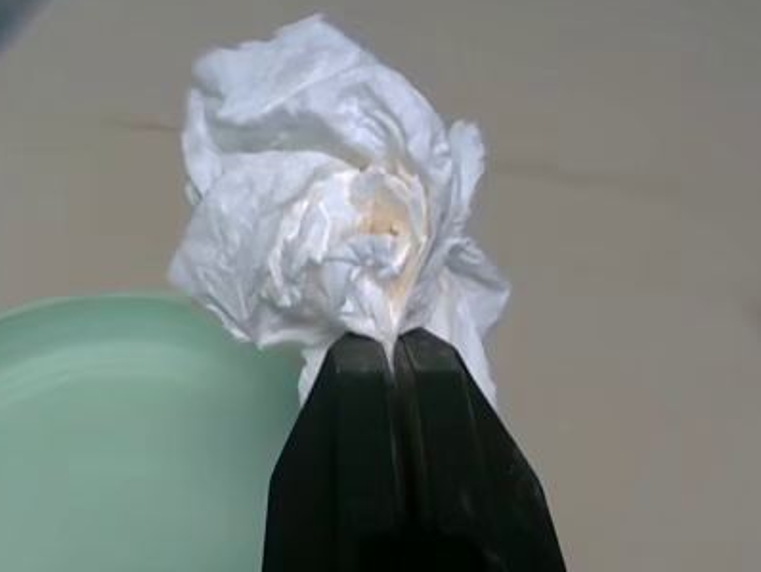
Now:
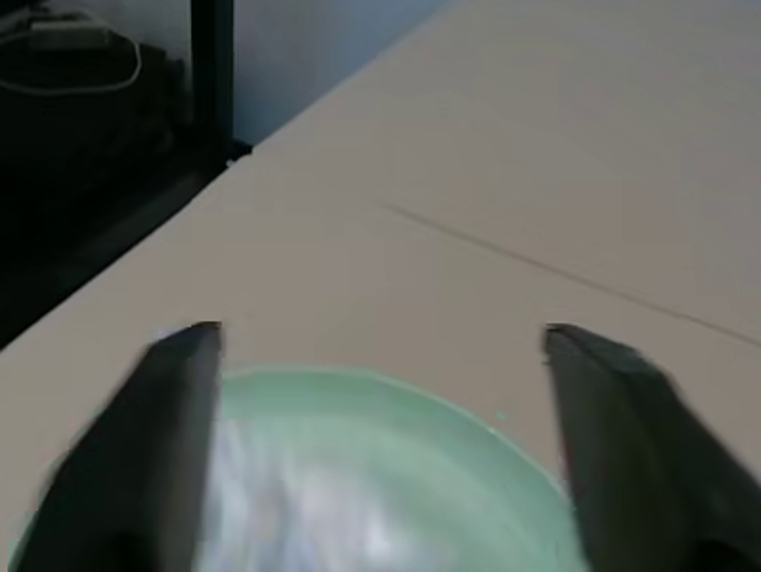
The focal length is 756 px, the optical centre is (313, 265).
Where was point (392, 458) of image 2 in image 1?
[148, 382]
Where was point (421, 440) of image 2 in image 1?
[173, 356]
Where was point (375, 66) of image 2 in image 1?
out of view
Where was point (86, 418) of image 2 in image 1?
out of view
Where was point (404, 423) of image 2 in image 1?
[152, 344]
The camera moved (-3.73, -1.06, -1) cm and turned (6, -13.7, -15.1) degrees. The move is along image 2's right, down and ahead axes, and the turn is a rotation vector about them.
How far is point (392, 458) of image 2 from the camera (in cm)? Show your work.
Match in image 1: (148, 382)
Lens distortion: small
Without the rotation = (148, 382) rotated by (-6, 13.7, 15.1) degrees = (293, 436)
Disparity in x = 293 - 392 = -99 px
Pixels from centre = 293 - 313 = -20 px
Depth = (focal length * move right - pixels from centre * move ahead) / disparity = (756 * (-3.73) - (-20) * (-1)) / (-99) = (-2819.88 - 20) / (-99) = -2839.88 / (-99) = 28.7 cm
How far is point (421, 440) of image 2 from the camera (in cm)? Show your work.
Match in image 1: (173, 356)
Lens distortion: small
Without the rotation = (173, 356) rotated by (-6, 13.7, 15.1) degrees = (324, 418)
Disparity in x = 324 - 421 = -97 px
Pixels from centre = 324 - 313 = 11 px
Depth = (focal length * move right - pixels from centre * move ahead) / disparity = (756 * (-3.73) - 11 * (-1)) / (-97) = (-2819.88 - (-11)) / (-97) = -2808.88 / (-97) = 29.0 cm
